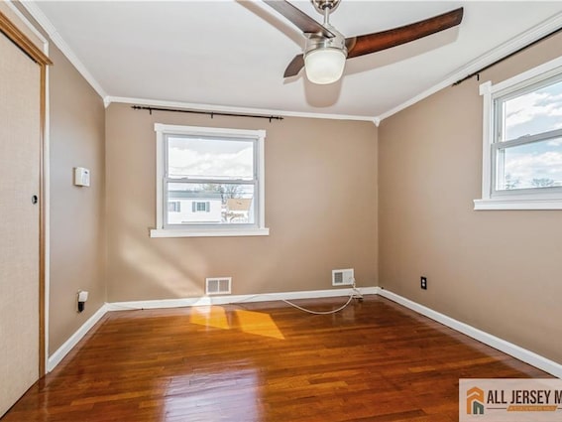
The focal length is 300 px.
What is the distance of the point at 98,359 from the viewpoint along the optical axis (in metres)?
2.22

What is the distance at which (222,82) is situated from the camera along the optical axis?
9.57ft

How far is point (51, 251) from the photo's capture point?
6.70 ft

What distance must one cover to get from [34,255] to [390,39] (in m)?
2.46

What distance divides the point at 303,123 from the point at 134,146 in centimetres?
208

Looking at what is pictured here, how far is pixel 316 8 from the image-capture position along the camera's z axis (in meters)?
1.62

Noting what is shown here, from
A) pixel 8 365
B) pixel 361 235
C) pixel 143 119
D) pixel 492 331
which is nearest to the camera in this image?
pixel 8 365

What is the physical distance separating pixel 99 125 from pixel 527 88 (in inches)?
151

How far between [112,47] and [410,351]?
3.34 m

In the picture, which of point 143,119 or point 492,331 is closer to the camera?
point 492,331

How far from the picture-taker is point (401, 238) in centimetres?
367

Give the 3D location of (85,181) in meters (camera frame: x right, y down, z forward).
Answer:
(-1.72, -0.26, 2.57)

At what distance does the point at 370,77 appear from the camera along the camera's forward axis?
9.44 ft

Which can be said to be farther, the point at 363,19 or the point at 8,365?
the point at 363,19

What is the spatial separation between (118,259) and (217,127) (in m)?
1.91

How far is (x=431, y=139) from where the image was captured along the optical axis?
3196mm

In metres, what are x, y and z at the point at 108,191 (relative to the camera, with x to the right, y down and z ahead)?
(-1.94, -0.22, 3.29)

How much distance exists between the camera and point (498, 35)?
7.34 feet

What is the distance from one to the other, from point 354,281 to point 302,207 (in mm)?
1220

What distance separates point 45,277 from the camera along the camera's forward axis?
1945mm

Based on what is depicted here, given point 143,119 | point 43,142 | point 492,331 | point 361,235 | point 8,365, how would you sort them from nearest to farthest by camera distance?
point 8,365 → point 43,142 → point 492,331 → point 143,119 → point 361,235

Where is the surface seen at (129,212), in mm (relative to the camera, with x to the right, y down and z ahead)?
(-1733, 23, 3354)
